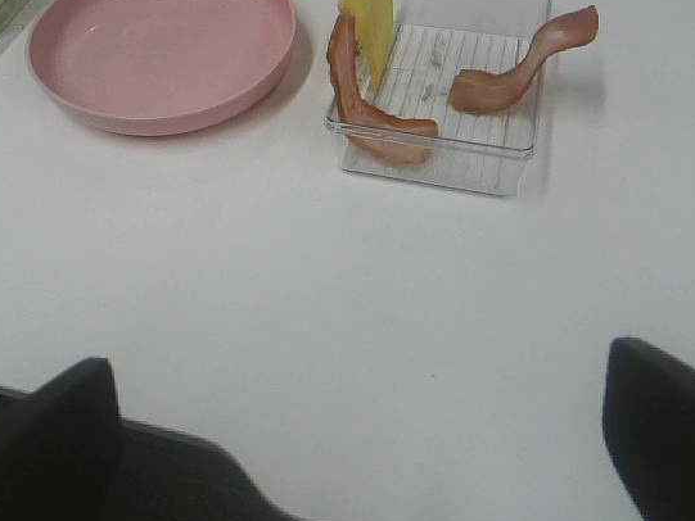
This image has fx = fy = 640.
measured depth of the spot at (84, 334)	14.7 in
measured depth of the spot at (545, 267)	15.2 in
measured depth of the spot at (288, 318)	14.7 in
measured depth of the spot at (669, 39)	19.6 in
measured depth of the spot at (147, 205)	16.7 in
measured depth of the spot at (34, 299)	15.3 in
